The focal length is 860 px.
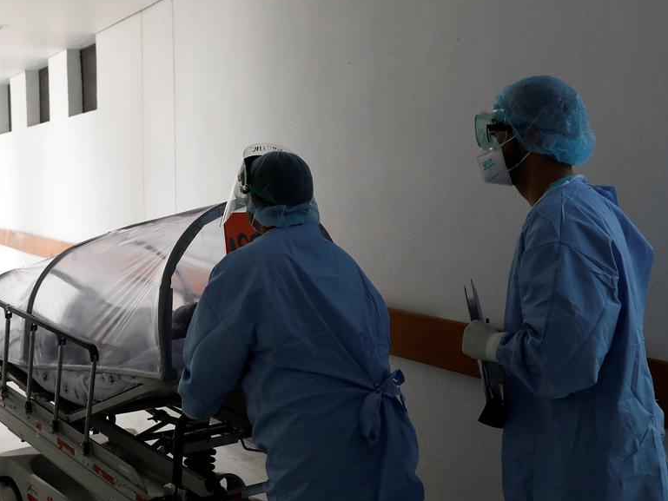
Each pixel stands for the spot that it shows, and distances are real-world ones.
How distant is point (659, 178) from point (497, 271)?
72 centimetres

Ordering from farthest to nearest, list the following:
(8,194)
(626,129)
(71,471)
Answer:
1. (8,194)
2. (71,471)
3. (626,129)

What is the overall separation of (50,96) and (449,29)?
18.1ft

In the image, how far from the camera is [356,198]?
12.2 ft

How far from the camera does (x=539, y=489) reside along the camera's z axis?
6.13 feet

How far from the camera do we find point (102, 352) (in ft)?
9.03

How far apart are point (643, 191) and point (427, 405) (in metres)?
1.29

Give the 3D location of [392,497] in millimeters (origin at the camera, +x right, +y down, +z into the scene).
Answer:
(145, 616, 2115)

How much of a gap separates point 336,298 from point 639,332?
72cm

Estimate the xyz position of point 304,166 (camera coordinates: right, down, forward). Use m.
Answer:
(-0.08, -0.22, 2.29)

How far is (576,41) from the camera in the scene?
2.65m

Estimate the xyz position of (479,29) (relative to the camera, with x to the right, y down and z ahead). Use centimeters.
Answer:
(50, -76, 301)

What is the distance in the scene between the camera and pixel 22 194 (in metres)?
8.70

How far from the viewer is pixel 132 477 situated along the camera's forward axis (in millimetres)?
2696

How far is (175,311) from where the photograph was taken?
269 cm

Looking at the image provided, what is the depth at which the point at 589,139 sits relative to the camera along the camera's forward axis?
199cm

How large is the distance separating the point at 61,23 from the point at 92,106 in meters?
1.18

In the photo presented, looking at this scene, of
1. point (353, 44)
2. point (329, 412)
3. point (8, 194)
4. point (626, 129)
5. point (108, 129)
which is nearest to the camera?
point (329, 412)

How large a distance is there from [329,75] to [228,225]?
4.45ft

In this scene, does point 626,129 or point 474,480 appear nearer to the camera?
point 626,129

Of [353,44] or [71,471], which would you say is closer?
[71,471]

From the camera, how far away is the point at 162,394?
8.47ft

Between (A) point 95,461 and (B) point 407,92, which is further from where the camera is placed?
(B) point 407,92
